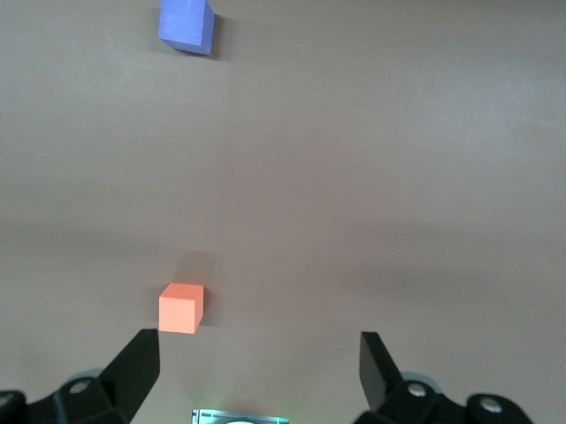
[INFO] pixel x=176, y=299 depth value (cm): 56.3
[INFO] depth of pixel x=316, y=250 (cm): 60.1
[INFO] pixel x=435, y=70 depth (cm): 53.2
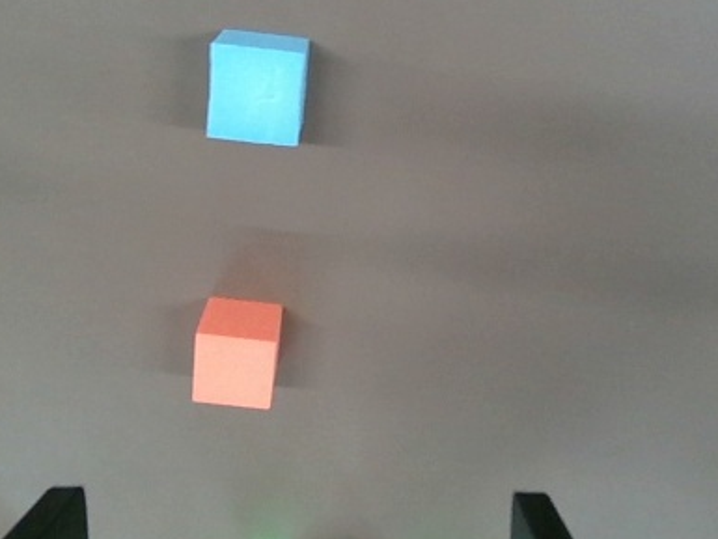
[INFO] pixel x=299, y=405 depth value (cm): 63.7
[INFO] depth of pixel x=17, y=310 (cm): 59.0
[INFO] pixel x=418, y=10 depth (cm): 49.1
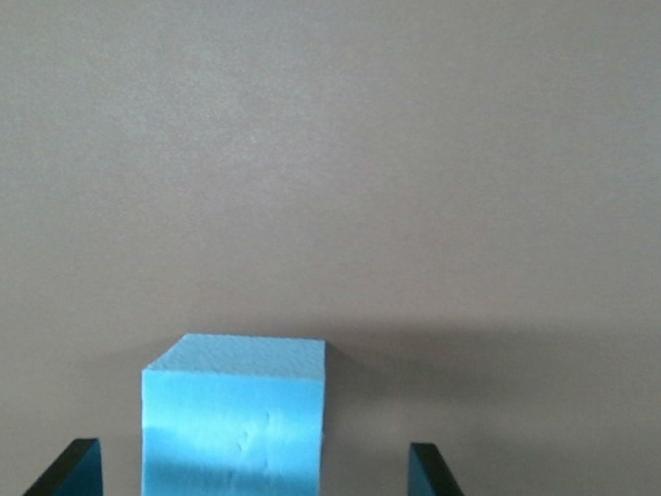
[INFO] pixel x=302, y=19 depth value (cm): 21.4
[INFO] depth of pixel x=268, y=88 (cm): 21.5
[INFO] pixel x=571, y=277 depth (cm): 21.8
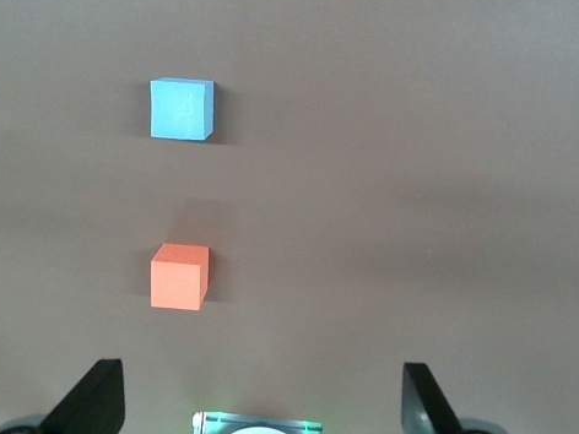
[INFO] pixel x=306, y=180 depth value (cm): 60.0
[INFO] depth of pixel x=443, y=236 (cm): 62.2
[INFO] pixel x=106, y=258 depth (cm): 63.8
